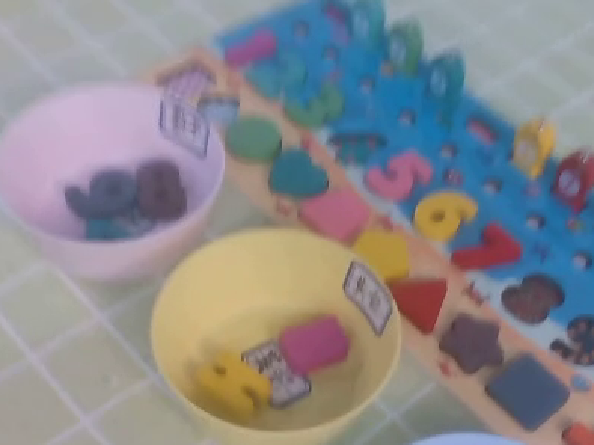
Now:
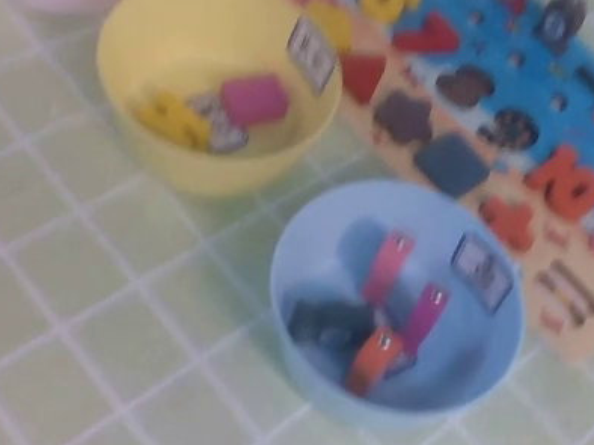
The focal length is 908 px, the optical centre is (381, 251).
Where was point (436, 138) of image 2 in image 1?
[507, 361]
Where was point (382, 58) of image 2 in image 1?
[442, 280]
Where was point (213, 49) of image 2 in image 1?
[270, 295]
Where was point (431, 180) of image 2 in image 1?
[507, 410]
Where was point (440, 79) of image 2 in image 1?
[506, 293]
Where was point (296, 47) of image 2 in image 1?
[352, 288]
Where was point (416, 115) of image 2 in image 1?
[484, 338]
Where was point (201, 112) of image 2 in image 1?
[261, 364]
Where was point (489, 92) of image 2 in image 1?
[559, 301]
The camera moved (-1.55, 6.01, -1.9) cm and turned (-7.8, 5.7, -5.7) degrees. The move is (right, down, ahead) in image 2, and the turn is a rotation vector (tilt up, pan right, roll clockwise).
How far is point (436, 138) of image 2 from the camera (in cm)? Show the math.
Same point in image 1: (507, 361)
Lens distortion: small
With the camera's turn undone = (507, 361) rotated by (7.8, -5.7, 5.7) degrees = (410, 244)
Parallax in y = 244 - 138 = 106 px
Pixels from centre = 244 - 251 = -7 px
Depth = (focal length * move down - pixels from centre * move ahead) / parallax = (908 * 6.01 - (-7) * (-1.9)) / 106 = (5457.08 - 13.3) / 106 = 5443.78 / 106 = 51.4 cm
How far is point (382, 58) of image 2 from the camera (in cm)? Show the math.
Same point in image 1: (442, 280)
Lens distortion: small
With the camera's turn undone = (442, 280) rotated by (7.8, -5.7, 5.7) degrees = (355, 158)
Parallax in y = 158 - 58 = 100 px
Pixels from centre = 158 - 251 = -93 px
Depth = (focal length * move down - pixels from centre * move ahead) / parallax = (908 * 6.01 - (-93) * (-1.9)) / 100 = (5457.08 - 176.7) / 100 = 5280.38 / 100 = 52.8 cm
